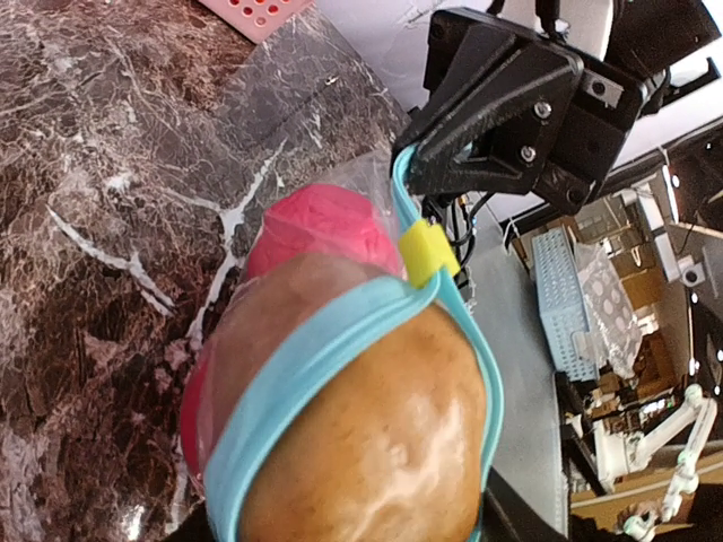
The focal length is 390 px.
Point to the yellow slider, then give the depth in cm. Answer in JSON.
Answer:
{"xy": [427, 251], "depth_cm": 8.3}

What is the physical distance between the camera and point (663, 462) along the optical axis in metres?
1.745

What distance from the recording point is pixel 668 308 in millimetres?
2884

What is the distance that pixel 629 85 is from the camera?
115 mm

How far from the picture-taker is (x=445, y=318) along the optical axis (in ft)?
0.261

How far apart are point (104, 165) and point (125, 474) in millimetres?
135

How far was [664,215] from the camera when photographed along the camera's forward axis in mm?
552

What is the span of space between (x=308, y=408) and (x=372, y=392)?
1.1cm

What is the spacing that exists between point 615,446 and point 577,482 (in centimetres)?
12.2

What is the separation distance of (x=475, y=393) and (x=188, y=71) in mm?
252

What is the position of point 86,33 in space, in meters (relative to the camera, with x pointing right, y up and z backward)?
(-0.155, 0.140, -0.159)

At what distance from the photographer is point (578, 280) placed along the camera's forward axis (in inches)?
23.42

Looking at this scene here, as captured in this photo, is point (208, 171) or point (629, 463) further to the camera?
point (629, 463)

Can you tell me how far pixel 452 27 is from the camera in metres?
0.144

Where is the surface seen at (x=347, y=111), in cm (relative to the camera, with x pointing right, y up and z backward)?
(-0.4, 16.7, -38.0)

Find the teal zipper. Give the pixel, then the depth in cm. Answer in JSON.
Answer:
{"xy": [316, 352], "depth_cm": 6.4}

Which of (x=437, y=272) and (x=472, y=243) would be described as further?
(x=472, y=243)

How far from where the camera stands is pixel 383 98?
0.487m

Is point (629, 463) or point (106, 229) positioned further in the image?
point (629, 463)
